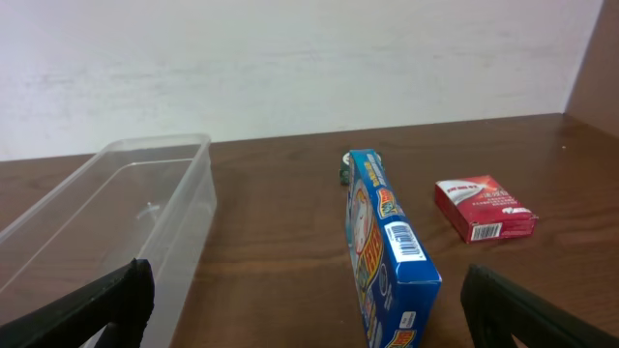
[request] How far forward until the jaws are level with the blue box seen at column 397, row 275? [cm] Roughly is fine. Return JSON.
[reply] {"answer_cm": 7}
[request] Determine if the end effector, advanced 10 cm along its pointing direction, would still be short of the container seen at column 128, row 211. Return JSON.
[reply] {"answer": true}
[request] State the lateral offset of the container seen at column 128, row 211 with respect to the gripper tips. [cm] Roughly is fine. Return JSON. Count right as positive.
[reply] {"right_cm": -23}
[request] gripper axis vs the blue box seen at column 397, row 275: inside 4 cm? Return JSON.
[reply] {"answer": false}
